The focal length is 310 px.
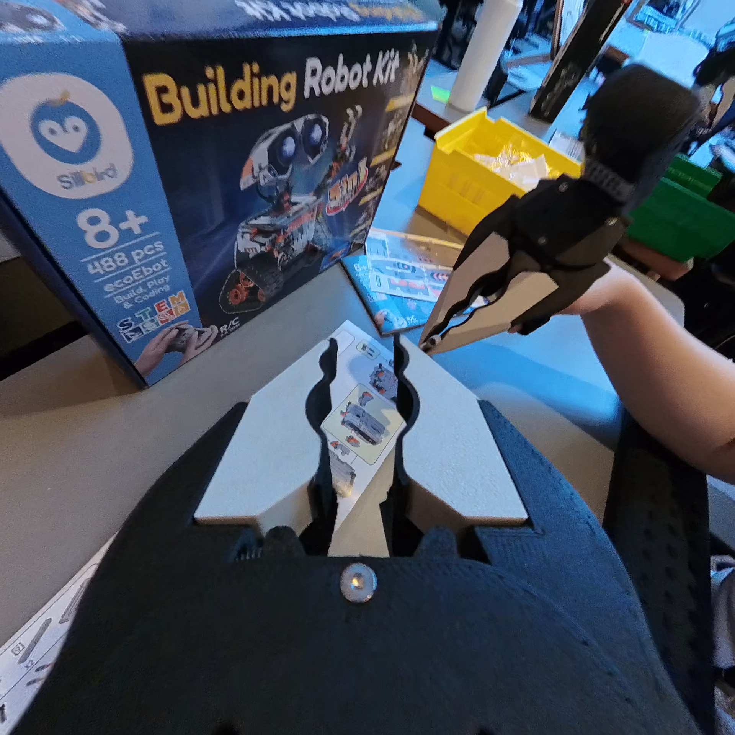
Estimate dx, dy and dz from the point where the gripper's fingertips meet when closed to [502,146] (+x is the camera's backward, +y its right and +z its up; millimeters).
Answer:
(-405, 244, 386)

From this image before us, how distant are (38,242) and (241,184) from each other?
0.11 metres

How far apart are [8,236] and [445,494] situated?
0.20 metres

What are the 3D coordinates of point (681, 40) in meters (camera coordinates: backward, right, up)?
(-1.104, 1.123, 1.172)

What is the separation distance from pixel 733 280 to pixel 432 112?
825 millimetres

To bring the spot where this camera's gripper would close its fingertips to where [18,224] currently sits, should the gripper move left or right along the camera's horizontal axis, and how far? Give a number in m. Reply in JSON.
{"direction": "left", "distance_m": 0.144}

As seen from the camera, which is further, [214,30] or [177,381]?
[177,381]

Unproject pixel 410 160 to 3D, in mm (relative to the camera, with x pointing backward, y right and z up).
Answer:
(-600, 85, 403)

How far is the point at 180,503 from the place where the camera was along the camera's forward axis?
0.218 ft

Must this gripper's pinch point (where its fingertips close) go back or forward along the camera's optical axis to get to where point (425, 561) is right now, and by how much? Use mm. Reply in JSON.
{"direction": "back", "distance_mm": 100}

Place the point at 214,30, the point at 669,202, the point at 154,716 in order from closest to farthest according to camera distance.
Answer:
the point at 154,716 < the point at 214,30 < the point at 669,202

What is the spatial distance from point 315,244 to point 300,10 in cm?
16.5

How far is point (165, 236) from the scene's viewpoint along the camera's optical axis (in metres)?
0.18

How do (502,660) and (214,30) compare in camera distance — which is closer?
(502,660)

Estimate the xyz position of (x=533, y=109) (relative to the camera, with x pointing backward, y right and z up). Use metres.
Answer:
(-0.855, 0.459, 0.715)

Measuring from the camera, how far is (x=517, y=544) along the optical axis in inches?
2.32

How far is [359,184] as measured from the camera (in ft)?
1.01

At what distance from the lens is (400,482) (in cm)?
7.2

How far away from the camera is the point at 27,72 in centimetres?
10.3

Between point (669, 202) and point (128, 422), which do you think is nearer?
point (128, 422)

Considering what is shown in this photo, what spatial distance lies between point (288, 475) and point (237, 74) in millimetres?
194

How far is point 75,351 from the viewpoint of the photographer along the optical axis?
0.27 metres

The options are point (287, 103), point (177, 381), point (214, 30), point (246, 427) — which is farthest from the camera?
point (177, 381)

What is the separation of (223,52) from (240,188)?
6.7 cm

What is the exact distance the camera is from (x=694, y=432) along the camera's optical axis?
0.958ft

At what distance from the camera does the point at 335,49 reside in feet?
0.61

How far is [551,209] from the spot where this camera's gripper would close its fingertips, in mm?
178
